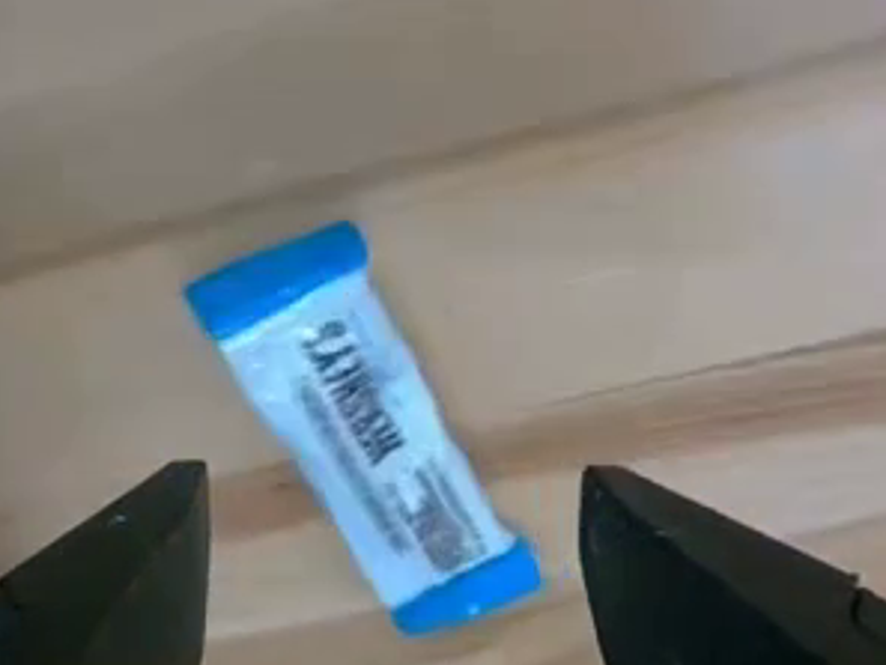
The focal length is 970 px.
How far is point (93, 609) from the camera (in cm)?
7.0
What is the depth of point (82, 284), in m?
0.197
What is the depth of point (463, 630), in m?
0.229
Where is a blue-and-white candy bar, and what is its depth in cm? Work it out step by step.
Pixel: (362, 424)
Opposite edges: (301, 471), (432, 400)
Size in pixels = √((432 - 301)² + (471 - 400)²) = 149 px
Physical size ≈ 3.0 cm
Distance = focal length · physical size / size in pixels = 970 · 3.0 / 149 = 19.5 cm
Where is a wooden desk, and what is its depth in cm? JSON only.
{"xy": [780, 150], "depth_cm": 17.7}
